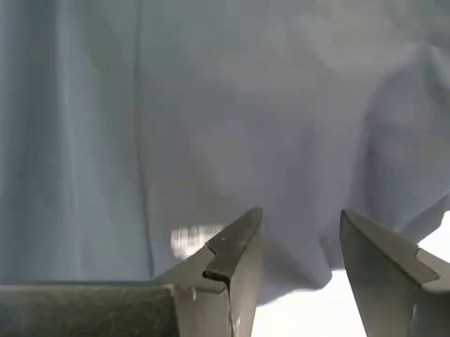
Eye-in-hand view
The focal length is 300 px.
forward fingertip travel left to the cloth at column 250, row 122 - 102 millimetres
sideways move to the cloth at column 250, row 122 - left: 24 millimetres
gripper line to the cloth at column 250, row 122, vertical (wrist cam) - up: 15 millimetres
